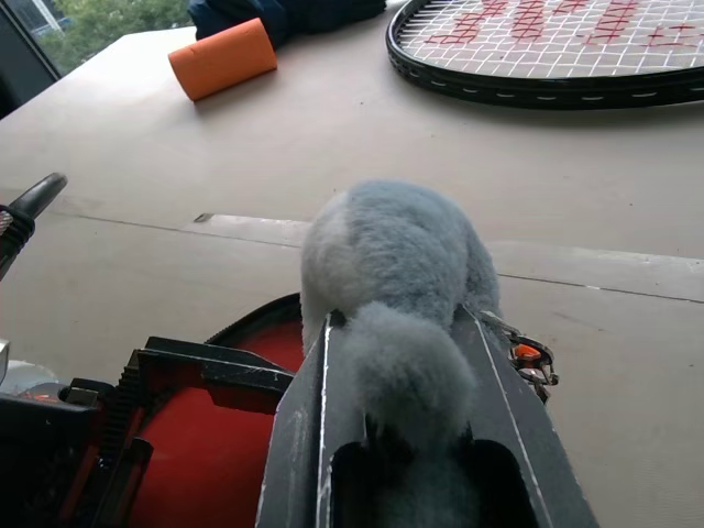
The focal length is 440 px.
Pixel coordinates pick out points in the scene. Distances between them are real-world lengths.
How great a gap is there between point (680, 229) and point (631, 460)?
10.2cm

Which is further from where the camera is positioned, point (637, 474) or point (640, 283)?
point (640, 283)

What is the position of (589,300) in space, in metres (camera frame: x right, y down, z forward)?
(0.094, 0.014, 0.167)

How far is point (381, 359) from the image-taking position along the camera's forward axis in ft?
0.207

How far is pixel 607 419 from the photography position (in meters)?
0.136

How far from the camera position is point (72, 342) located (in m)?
0.242

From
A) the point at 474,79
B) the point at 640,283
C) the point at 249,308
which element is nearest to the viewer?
the point at 640,283

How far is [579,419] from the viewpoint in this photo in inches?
5.45

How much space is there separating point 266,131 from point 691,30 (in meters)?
0.290

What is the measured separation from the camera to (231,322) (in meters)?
0.215

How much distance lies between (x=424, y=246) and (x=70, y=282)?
0.278 meters

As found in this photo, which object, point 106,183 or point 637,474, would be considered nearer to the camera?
point 637,474

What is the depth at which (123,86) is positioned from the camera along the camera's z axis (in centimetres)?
53.1

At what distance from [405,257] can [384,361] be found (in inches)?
0.89

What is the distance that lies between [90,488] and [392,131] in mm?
246

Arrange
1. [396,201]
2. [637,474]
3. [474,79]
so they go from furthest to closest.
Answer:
[474,79] → [637,474] → [396,201]

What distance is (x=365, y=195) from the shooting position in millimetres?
92

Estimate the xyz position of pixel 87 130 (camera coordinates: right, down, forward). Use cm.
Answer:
(-28.0, -14.6, 46.6)

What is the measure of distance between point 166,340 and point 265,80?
338 millimetres

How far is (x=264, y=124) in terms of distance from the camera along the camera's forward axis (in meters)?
0.350

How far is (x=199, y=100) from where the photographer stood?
42.5 cm

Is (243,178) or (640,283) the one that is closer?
(640,283)

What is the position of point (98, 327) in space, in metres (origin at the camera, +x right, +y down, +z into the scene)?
(-0.140, 0.035, 0.244)
